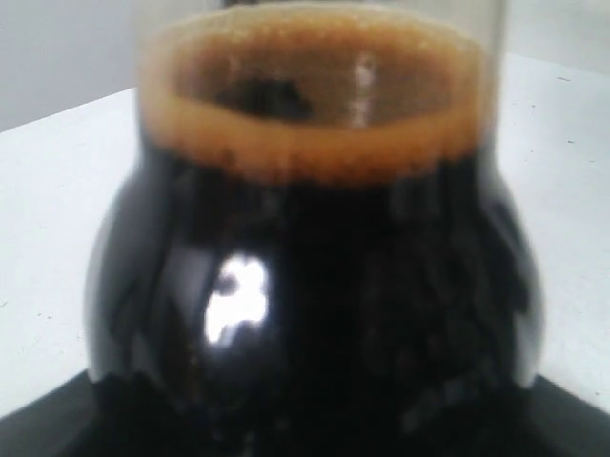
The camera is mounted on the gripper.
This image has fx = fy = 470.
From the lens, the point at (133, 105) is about 481 mm away.
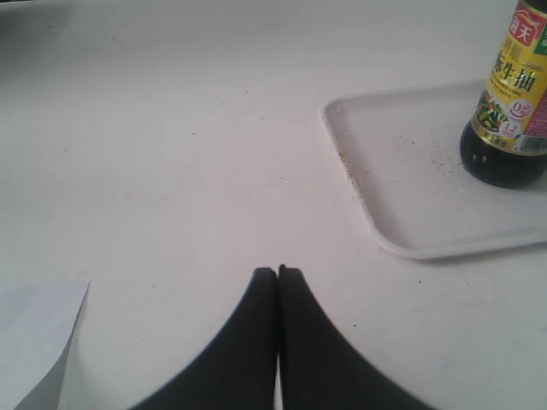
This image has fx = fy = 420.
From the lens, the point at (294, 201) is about 322 mm away.
